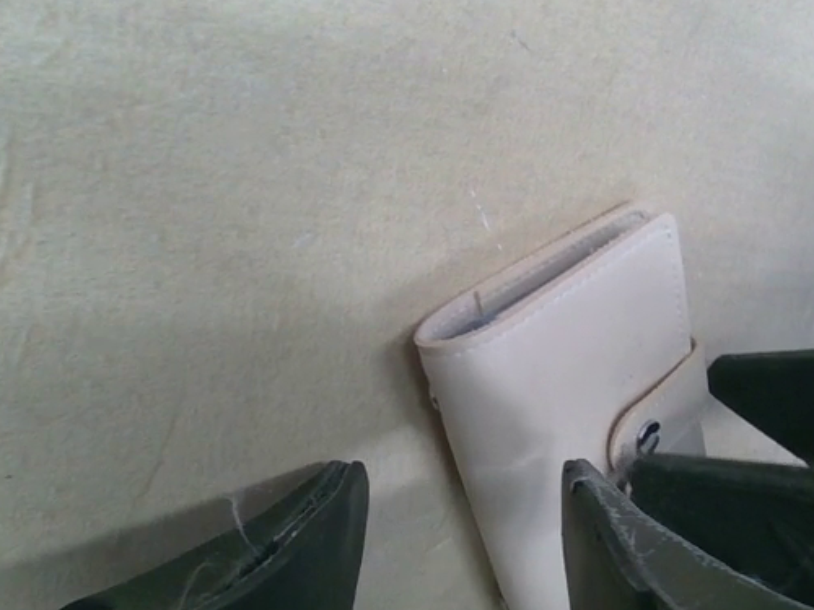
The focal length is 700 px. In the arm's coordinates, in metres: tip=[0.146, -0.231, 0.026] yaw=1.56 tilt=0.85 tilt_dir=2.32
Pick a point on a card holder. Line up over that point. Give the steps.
Card holder: pixel (560, 352)
Spot straight below the gripper: (412, 448)
Error right in the image ≈ 0.031 m
Error up in the image ≈ 0.021 m
Image right, in the arm's axes = (cos(yaw), sin(yaw)) = (cos(1.56), sin(1.56)) = (0.011, 1.000)
Image up, in the arm's axes = (-sin(yaw), cos(yaw)) = (-1.000, 0.011)
Move = error right · image right + error up · image up = 0.031 · (0.011, 1.000) + 0.021 · (-1.000, 0.011) = (-0.021, 0.031) m
Goal = tip + move = (0.146, -0.231) + (-0.021, 0.031) = (0.125, -0.200) m
Distance to move = √((-0.021)² + 0.031²) = 0.037 m
Lined up before moving (within 0.02 m)? 0.037 ≥ 0.02, so no
